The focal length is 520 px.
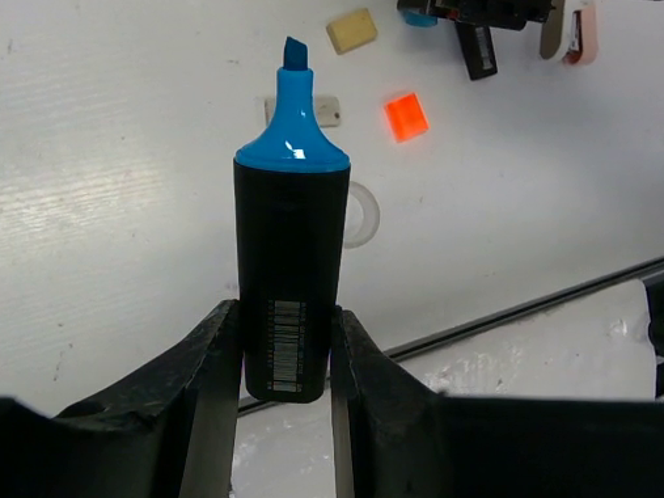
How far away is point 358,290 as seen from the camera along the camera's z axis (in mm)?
403

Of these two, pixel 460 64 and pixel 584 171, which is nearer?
pixel 460 64

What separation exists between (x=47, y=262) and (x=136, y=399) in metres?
0.299

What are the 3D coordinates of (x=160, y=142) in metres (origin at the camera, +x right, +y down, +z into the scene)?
(-0.119, -0.074, 0.352)

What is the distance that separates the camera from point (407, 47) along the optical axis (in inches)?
16.08

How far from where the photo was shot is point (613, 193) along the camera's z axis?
1.574 ft

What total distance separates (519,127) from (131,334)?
0.352 meters

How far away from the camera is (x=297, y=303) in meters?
0.131

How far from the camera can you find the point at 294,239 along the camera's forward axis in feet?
0.399

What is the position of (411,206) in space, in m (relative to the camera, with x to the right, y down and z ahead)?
(0.063, -0.034, 0.415)

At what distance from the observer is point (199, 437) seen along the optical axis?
0.083 meters

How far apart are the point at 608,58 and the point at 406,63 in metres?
0.201

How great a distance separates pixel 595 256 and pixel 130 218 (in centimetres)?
40.0

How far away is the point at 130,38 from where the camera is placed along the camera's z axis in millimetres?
343

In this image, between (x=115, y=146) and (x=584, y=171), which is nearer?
(x=115, y=146)

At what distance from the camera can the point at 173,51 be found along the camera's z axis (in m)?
0.352

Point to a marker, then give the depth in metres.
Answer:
(288, 266), 0.126 metres

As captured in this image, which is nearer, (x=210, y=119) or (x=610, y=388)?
(x=210, y=119)
